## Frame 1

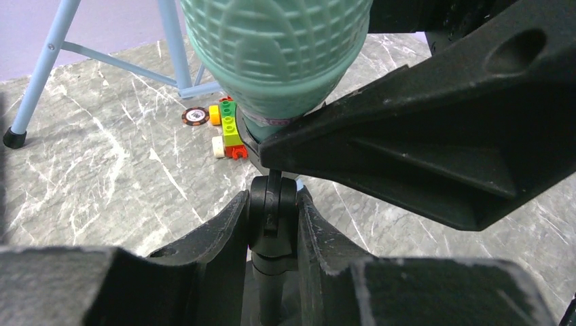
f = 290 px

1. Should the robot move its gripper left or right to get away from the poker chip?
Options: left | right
right
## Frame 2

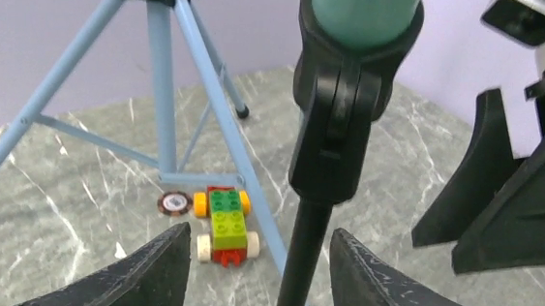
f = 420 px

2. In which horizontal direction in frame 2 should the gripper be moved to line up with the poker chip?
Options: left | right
left
